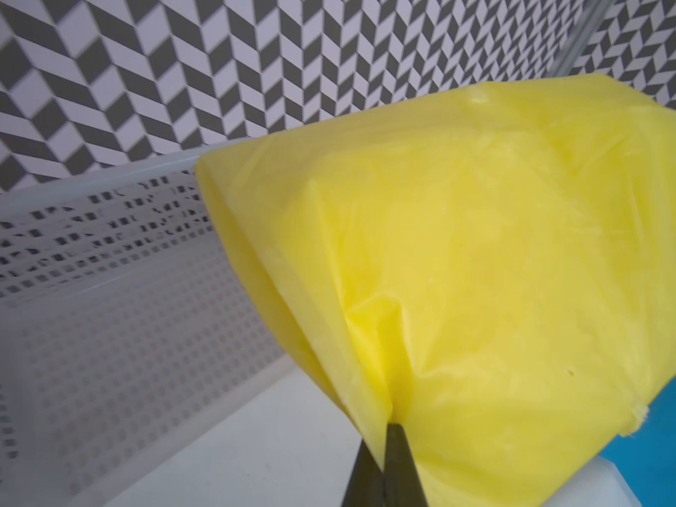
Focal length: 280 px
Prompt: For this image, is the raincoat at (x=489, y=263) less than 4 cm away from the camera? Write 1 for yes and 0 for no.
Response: 0

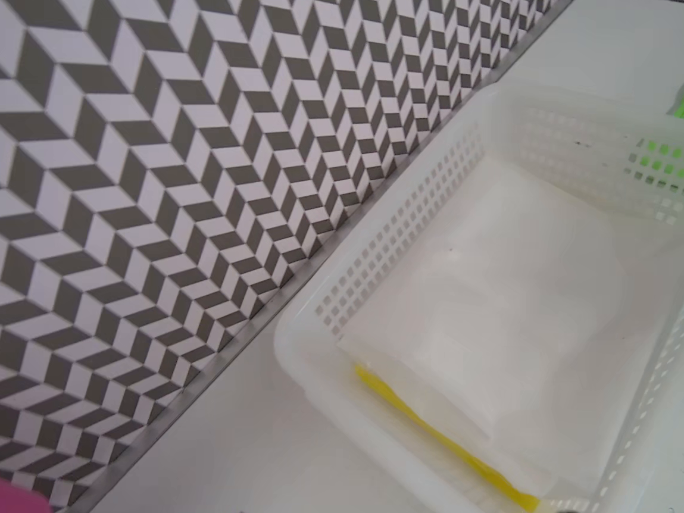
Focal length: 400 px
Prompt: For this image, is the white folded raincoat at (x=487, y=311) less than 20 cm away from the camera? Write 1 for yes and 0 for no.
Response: 0

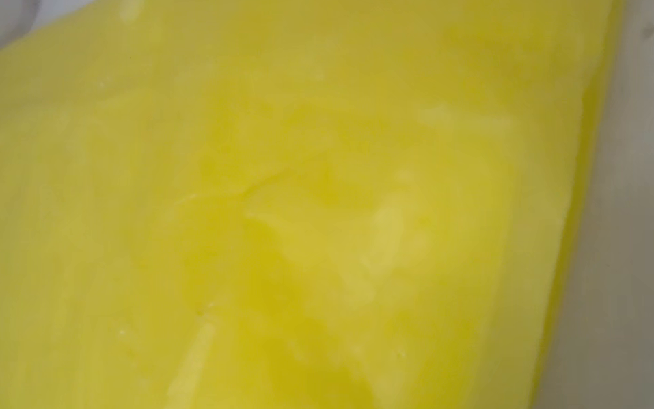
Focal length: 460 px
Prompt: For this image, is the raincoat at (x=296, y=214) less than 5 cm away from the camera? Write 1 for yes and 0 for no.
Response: 0

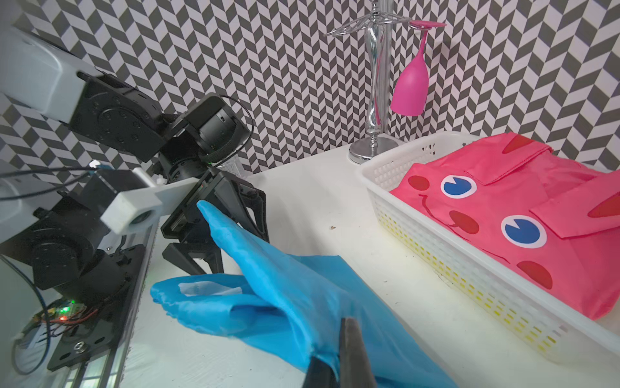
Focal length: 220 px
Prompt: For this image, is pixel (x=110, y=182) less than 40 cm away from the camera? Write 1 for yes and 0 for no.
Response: 1

